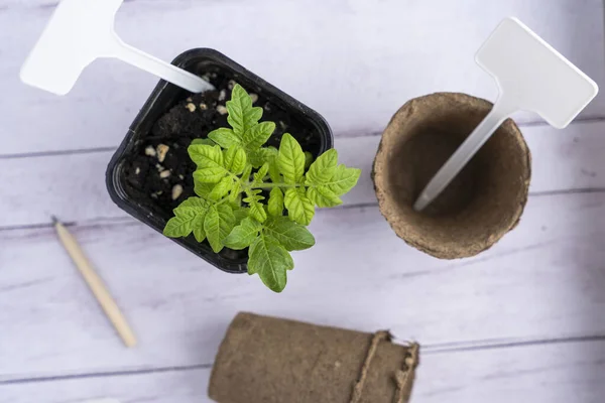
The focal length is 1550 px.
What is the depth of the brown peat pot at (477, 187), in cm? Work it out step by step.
Opposite edges: (451, 92), (451, 258)
Real size ~ 7.0 cm
Size in the image = 258 - 92 = 166 px
Distance = focal length * real size / size in the image = 1550 * 7.0 / 166 = 65.4 cm
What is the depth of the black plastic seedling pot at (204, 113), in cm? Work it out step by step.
Opposite edges: (272, 85), (172, 240)
Real size ~ 7.7 cm
Size in the image = sqrt((272 - 172)**2 + (240 - 85)**2) = 184 px
Distance = focal length * real size / size in the image = 1550 * 7.7 / 184 = 64.9 cm
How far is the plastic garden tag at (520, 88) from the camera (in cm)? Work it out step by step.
Opposite edges: (549, 44), (415, 210)
Real size ~ 8.5 cm
Size in the image = sqrt((549 - 415)**2 + (210 - 44)**2) = 213 px
Distance = focal length * real size / size in the image = 1550 * 8.5 / 213 = 61.9 cm
